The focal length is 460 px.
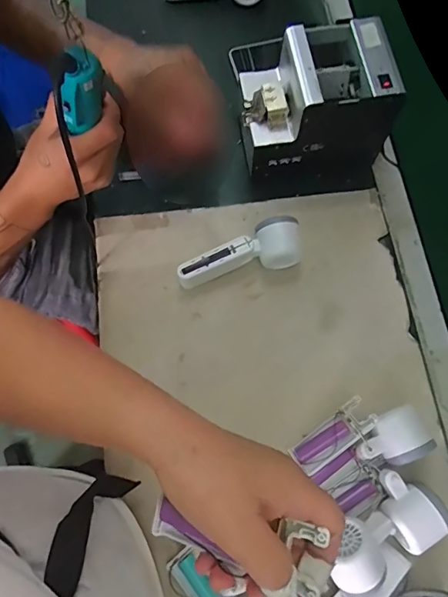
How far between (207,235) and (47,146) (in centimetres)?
24.0

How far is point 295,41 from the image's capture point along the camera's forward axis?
21.79 inches

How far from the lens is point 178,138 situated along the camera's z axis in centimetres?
56.5

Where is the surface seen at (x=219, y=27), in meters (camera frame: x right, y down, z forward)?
(-0.007, -0.464, 0.781)

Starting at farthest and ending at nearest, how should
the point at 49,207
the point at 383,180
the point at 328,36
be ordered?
the point at 383,180, the point at 328,36, the point at 49,207

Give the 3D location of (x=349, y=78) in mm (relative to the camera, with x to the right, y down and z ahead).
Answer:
(156, -275, 572)

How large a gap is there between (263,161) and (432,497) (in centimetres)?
45.0

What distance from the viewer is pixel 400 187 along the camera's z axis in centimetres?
64.6

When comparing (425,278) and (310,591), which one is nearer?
(310,591)

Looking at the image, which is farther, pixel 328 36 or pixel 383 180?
pixel 383 180

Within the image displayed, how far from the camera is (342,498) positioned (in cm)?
51.3

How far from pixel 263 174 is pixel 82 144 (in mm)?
275

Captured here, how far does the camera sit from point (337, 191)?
0.667 metres

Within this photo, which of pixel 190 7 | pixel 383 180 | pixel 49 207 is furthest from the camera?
pixel 190 7

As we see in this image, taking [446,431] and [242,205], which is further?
[242,205]

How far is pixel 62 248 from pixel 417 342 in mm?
564

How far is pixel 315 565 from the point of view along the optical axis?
0.829 feet

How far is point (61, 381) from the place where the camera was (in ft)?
0.899

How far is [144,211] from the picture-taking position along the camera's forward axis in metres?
0.638

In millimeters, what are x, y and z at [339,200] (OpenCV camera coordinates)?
(162, -138, 644)

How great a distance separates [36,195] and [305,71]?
1.103 feet

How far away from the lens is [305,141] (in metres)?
0.584

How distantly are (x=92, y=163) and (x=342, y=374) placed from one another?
1.250 ft
